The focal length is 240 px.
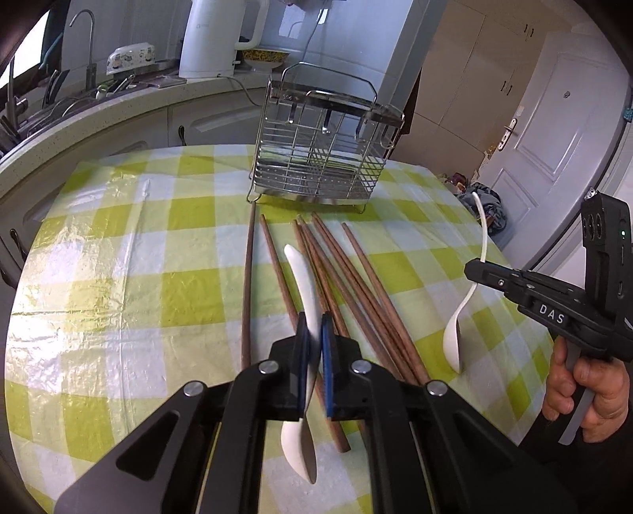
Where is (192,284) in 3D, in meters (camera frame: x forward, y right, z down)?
(0.203, -0.113, 0.022)

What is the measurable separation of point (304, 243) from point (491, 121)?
8.192ft

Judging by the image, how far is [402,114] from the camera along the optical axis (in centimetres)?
23.6

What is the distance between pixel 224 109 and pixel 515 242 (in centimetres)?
148.7

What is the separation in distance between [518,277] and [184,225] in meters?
0.325

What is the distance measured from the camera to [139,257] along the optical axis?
0.201 m

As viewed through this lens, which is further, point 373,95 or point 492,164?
point 492,164

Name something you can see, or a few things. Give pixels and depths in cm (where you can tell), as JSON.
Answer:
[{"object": "door", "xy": [538, 131]}, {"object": "green-checked tablecloth", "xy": [119, 257], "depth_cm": 19.3}, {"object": "wire utensil basket", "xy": [321, 146]}, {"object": "small white spoon", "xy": [304, 277], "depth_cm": 11.6}]

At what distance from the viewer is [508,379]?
8.51 inches

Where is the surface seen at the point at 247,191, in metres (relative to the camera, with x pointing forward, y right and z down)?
(0.309, -0.090, -0.091)

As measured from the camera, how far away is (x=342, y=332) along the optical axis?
0.208 m

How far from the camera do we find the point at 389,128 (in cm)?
23.1

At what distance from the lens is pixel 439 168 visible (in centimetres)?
214.8

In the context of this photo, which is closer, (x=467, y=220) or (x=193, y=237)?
(x=193, y=237)

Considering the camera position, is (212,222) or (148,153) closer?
(212,222)

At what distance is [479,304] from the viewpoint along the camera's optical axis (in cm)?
29.0

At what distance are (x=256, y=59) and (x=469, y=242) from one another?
729 mm

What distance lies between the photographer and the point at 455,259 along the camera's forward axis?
0.341 metres
